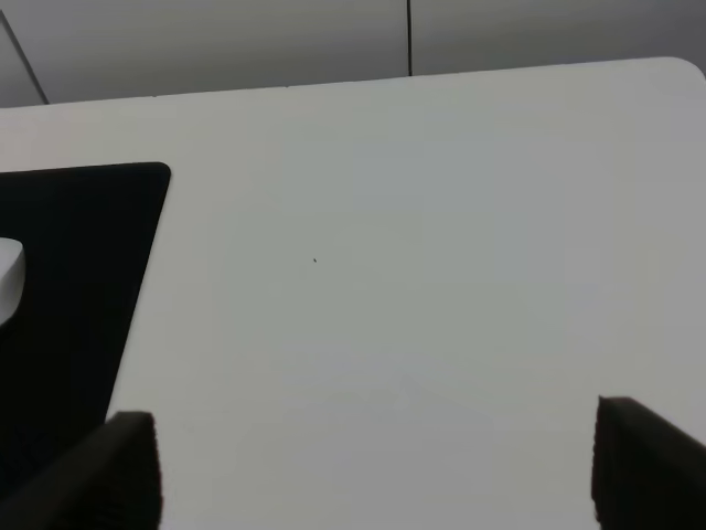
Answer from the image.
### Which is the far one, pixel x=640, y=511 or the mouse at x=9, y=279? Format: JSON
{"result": "mouse at x=9, y=279"}

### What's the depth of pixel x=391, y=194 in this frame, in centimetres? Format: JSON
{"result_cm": 55.4}

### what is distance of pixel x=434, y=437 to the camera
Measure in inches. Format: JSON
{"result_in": 16.1}

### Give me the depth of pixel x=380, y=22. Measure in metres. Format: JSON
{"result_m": 0.698}

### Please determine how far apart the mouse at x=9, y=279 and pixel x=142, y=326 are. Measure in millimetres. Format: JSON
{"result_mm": 119}

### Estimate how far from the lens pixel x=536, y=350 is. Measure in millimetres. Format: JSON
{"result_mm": 445}

